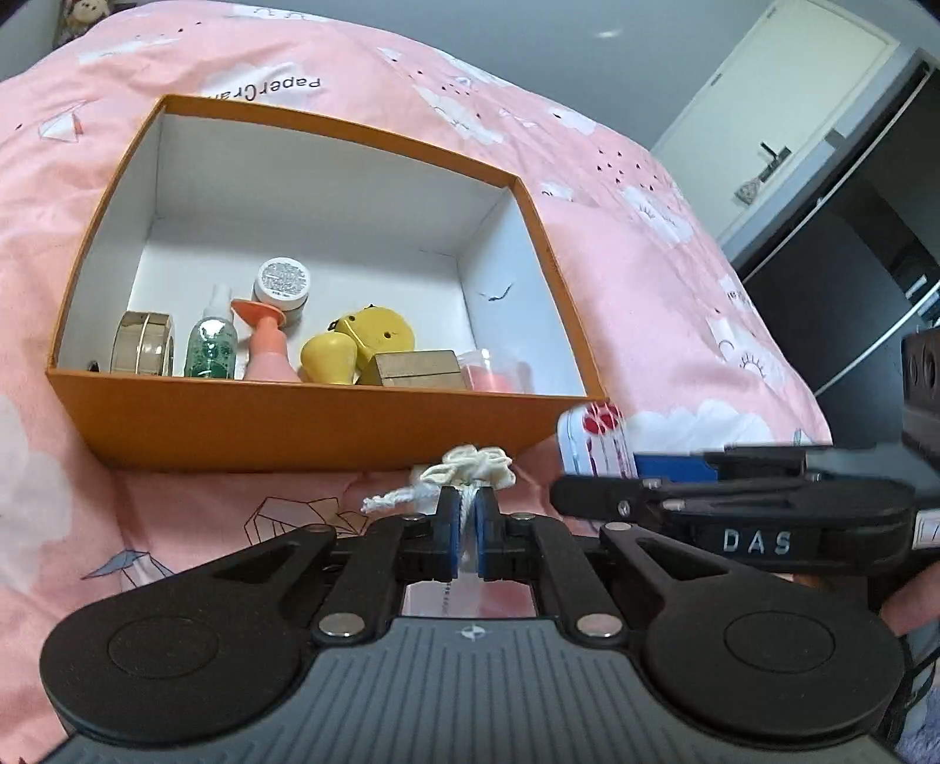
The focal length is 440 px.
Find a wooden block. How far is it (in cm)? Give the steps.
Position in the image: (419, 369)
Edges: (365, 366), (462, 370)
Apparent span = √((462 − 365)² + (370 − 366)²) = 97 px
True span ≈ 6.3 cm
Distance from the camera = focal length × true span ÷ apparent span = 440 × 6.3 ÷ 97 = 28.6 cm
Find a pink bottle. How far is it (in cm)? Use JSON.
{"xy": [268, 346], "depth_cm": 25.4}
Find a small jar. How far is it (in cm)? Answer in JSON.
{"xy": [282, 284], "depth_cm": 27.2}
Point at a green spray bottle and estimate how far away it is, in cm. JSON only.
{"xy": [211, 344], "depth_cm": 21.7}
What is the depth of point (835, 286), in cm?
146.5
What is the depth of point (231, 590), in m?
0.062
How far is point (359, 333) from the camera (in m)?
0.304
